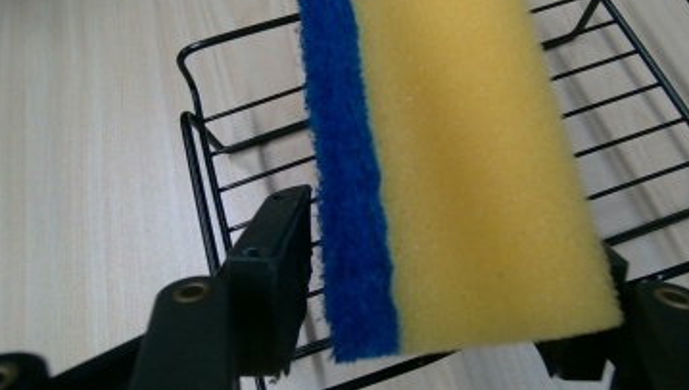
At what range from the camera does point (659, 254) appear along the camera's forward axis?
0.178 metres

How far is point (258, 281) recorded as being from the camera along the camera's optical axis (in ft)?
0.237

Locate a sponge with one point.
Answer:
(457, 148)

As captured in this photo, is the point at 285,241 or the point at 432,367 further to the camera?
the point at 432,367

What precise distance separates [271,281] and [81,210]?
19.6 centimetres

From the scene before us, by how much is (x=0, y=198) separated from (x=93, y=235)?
2.44 inches

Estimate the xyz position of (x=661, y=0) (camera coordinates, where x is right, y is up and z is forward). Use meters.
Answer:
(0.175, 0.107, 0.218)

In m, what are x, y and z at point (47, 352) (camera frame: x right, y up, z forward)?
(-0.139, -0.074, 0.201)

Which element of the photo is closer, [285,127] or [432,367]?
[432,367]

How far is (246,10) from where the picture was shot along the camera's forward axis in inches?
9.83

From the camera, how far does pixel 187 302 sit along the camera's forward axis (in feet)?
0.219

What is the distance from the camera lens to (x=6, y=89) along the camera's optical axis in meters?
0.256

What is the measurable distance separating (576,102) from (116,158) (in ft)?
0.802

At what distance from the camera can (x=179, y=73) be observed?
24.1 cm

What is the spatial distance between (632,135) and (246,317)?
0.665 feet

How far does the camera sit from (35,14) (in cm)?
27.3

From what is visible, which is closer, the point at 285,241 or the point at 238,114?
the point at 285,241

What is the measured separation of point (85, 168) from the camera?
23.1cm
